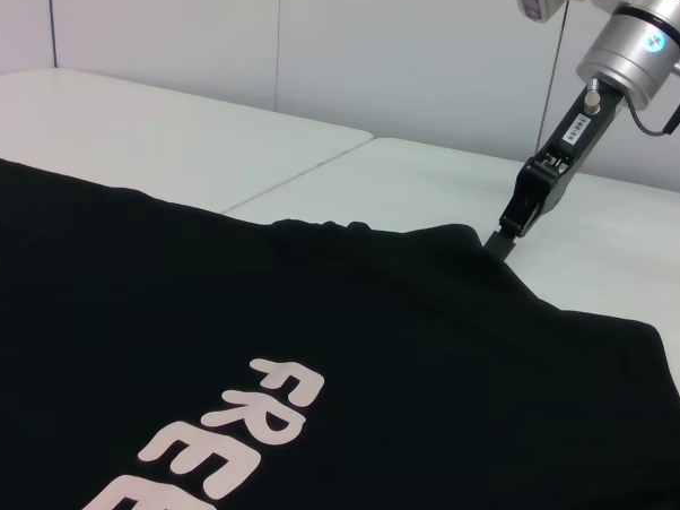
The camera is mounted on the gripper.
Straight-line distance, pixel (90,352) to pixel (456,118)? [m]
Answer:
0.600 m.
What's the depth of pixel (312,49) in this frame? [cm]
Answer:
89.8 cm.
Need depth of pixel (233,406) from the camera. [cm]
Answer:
35.6 cm.
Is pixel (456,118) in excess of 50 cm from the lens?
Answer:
Yes.
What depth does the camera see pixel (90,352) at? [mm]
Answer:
390 mm.
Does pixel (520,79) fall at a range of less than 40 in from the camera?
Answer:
Yes.
